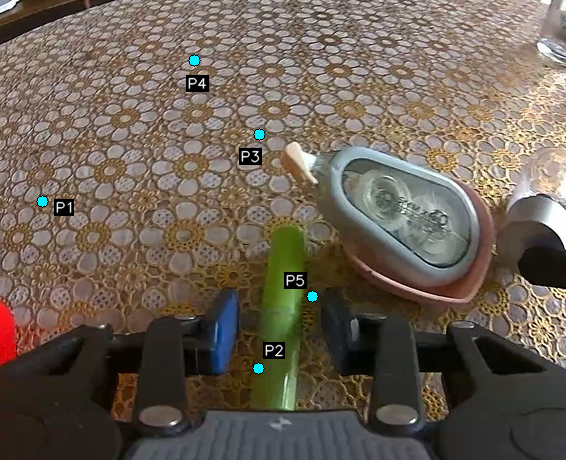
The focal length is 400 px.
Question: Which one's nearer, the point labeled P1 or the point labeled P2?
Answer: The point labeled P2.

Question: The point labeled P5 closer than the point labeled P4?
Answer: Yep.

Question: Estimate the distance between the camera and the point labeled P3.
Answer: 23.4 cm.

